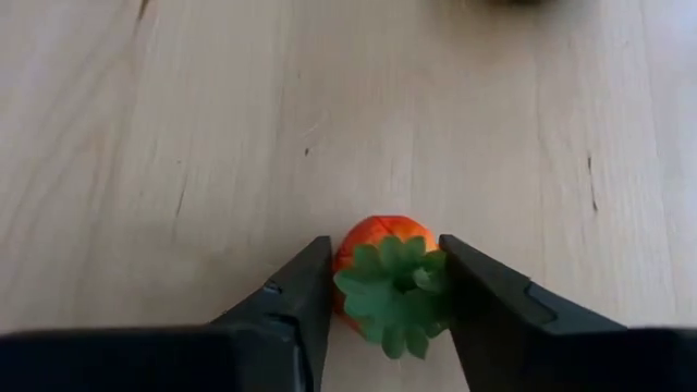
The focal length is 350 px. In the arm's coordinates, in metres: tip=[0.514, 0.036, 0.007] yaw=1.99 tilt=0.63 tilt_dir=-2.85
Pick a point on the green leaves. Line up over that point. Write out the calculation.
Green leaves: at (437, 276)
Going straight down, the gripper lands at: (380, 256)
Gap right in the picture ≈ 0.010 m
Gap up in the picture ≈ -0.007 m
Picture right, in the arm's axes = (cos(yaw), sin(yaw)) = (cos(1.99), sin(1.99)) = (-0.407, 0.913)
Picture up, in the arm's axes = (-sin(yaw), cos(yaw)) = (-0.913, -0.407)
Move = gap right * picture right + gap up * picture up = 0.010 * (-0.407, 0.913) + (-0.007) * (-0.913, -0.407) = (0.002, 0.012) m
Goal = tip + move = (0.514, 0.036) + (0.002, 0.012) = (0.516, 0.048) m
Distance to move = sqrt(0.002^2 + 0.012^2) = 0.012 m
Already lined up (within 0.02 m)? 0.012 < 0.02, so yes
